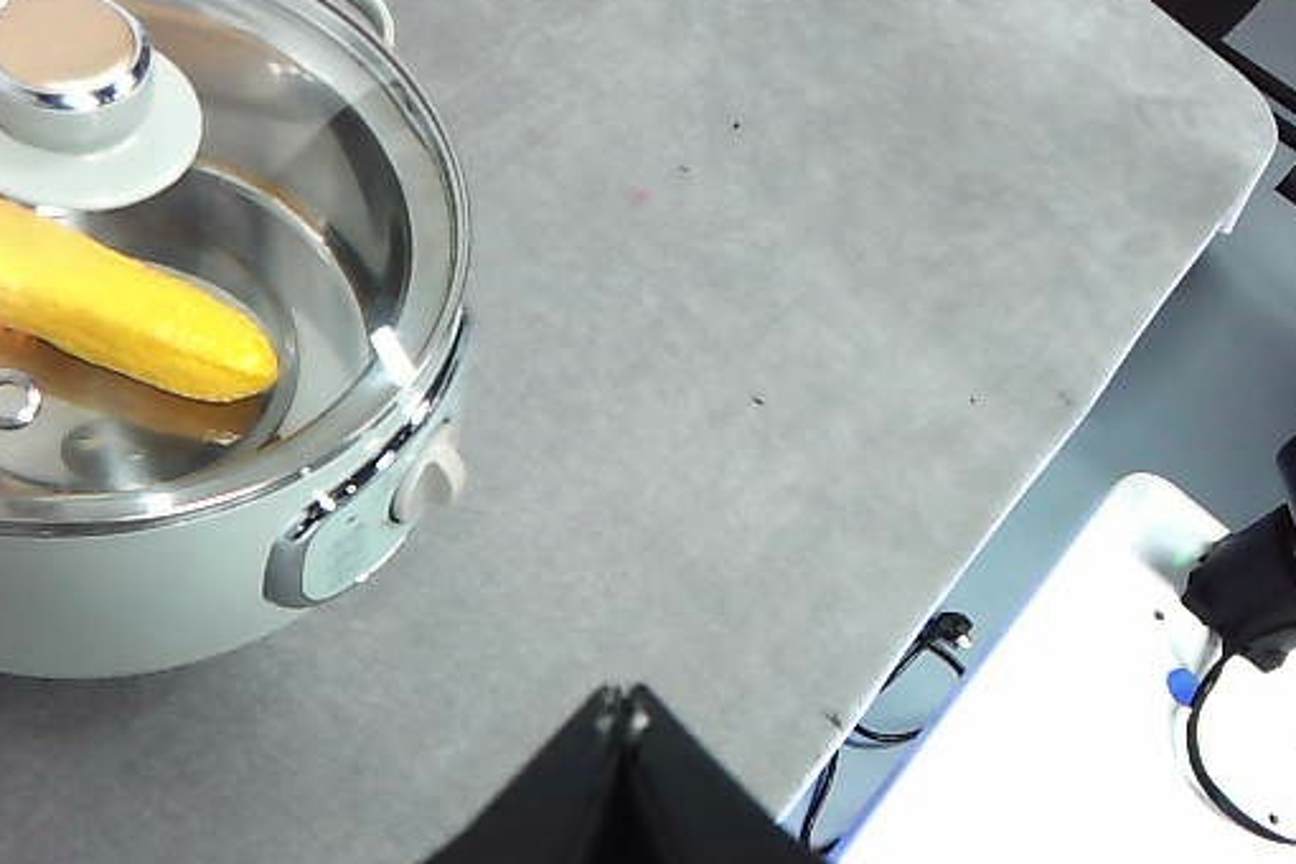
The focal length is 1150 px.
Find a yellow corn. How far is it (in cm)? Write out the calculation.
Pixel: (1, 263)
Edge pixels: (70, 351), (109, 249)
Size in the image = sqrt((109 - 70)^2 + (351 - 249)^2) = 109 px
Physical size ≈ 3.9 cm
Depth = focal length * physical size / size in the image = 1150 * 3.9 / 109 = 41.1 cm
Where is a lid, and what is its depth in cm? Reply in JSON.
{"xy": [316, 209], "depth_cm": 46.6}
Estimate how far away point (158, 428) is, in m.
0.431
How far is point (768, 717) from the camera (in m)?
0.488
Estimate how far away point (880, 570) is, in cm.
53.8
